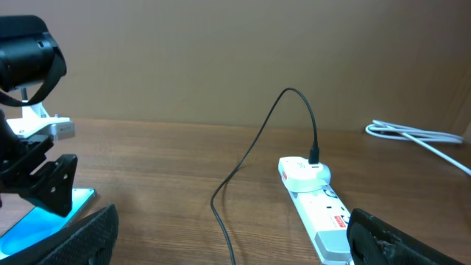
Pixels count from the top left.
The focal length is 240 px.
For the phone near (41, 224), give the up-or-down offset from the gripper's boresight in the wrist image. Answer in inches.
Down 6.9in.
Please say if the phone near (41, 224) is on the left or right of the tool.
Left.
